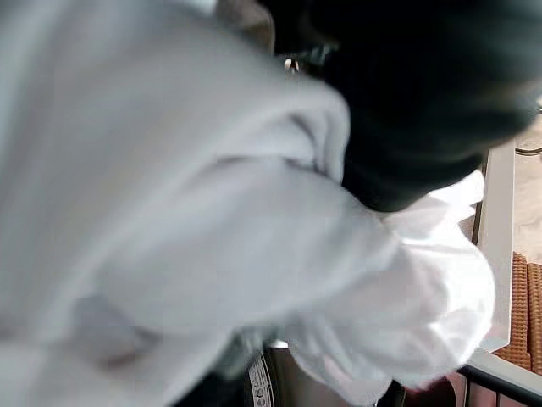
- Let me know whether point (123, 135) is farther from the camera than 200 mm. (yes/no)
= No.
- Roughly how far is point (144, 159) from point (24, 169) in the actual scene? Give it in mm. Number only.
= 29
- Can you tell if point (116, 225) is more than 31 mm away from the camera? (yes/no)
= Yes.
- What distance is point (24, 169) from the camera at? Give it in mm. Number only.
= 66
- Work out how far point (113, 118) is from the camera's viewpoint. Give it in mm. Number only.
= 68
